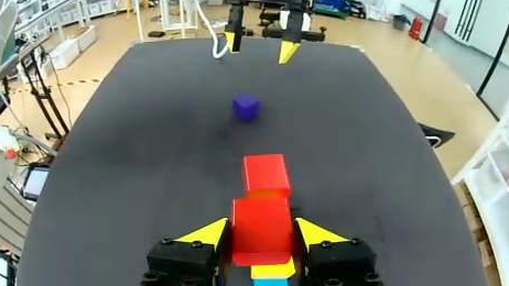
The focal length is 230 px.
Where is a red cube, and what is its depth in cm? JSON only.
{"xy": [264, 169], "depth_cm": 16.1}
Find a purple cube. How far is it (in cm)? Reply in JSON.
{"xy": [245, 106], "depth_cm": 35.0}
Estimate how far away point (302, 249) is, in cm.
8.7
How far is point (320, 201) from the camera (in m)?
0.278
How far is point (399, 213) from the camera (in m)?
0.269
